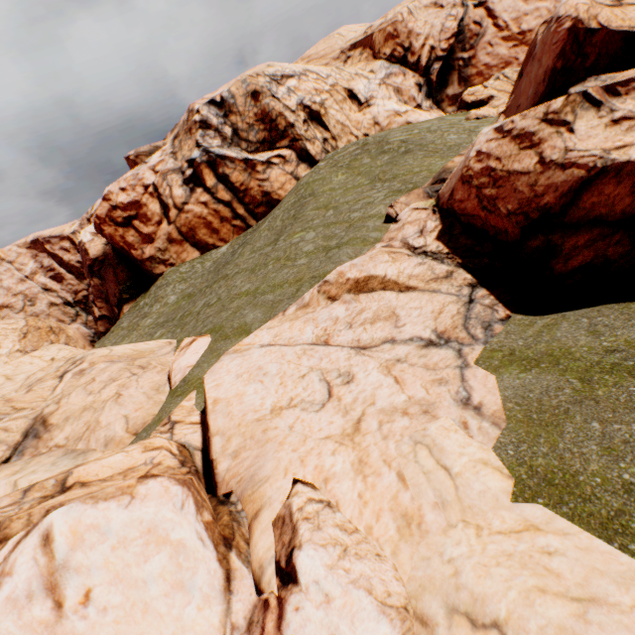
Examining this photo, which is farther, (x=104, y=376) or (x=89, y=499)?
(x=104, y=376)

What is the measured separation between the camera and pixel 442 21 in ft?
137

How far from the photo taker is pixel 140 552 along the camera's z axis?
14.3 ft

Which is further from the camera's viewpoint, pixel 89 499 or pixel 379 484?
pixel 379 484

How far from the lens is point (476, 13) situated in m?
42.3

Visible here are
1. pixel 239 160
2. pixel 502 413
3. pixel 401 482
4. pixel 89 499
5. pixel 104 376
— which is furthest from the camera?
pixel 239 160

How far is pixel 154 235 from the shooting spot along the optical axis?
36031mm

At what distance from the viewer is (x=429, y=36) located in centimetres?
4116

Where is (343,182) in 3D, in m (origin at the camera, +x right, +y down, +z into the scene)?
(2.11, -10.84, 25.42)

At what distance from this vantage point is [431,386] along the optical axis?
7613 mm

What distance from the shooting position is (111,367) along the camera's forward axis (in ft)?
49.0

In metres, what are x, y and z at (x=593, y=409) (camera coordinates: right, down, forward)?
(4.92, 1.64, 5.66)

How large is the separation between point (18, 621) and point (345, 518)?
4331 millimetres

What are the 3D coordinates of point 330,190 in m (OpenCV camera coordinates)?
(1.04, -9.83, 24.67)

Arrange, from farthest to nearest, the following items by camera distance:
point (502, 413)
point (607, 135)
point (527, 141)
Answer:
point (527, 141), point (607, 135), point (502, 413)

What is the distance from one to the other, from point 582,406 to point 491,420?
1.54 meters

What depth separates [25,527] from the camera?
5.00m

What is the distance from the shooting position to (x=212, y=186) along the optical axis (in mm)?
32969

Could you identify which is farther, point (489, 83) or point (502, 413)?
point (489, 83)

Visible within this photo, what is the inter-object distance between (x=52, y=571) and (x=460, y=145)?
28.4m

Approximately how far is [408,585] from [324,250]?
45.9 feet

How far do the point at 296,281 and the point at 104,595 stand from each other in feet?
39.6

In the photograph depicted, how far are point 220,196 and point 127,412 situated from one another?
89.6 feet
